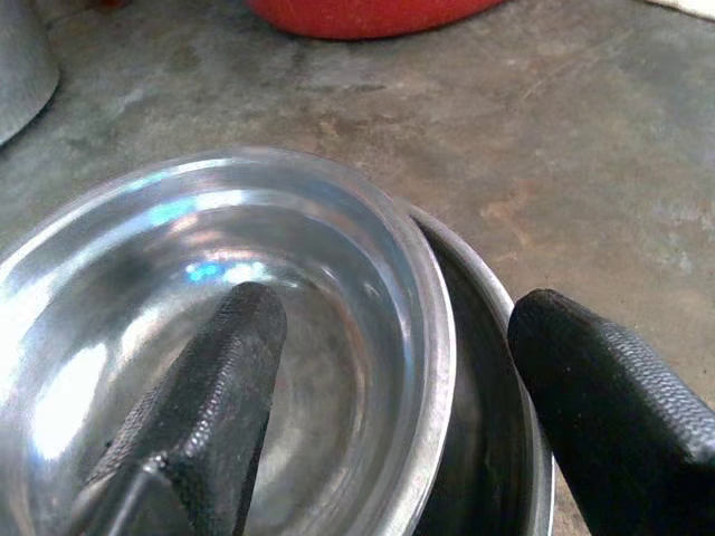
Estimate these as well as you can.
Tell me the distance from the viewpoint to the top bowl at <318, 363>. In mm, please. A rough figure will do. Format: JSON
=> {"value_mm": 146}
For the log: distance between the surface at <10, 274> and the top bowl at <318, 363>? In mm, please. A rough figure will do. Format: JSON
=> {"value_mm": 98}
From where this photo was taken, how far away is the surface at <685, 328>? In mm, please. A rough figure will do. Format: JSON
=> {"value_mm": 138}
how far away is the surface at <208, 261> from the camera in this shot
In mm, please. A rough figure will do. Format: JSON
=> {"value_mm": 162}
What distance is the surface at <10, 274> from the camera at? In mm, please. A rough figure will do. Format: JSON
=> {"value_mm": 137}
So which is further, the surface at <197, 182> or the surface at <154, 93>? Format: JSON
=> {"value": "surface at <154, 93>"}
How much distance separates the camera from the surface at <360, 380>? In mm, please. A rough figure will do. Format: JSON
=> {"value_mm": 137}
